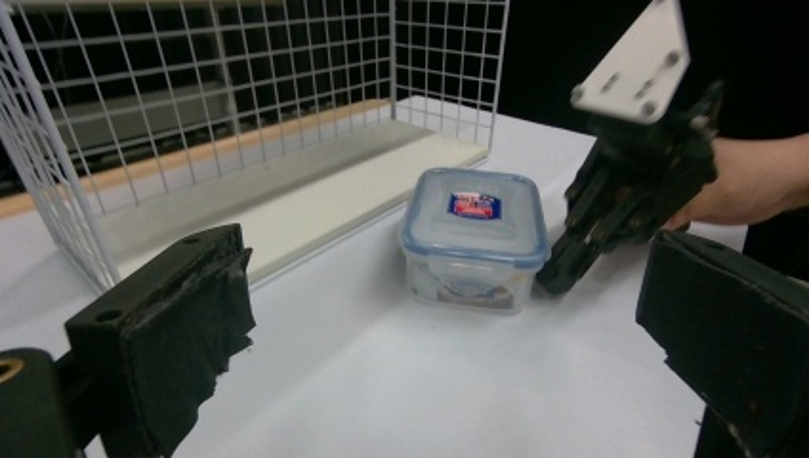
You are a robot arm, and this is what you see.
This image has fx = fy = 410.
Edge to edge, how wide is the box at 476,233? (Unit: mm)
91 millimeters
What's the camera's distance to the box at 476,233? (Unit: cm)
26.0 centimeters
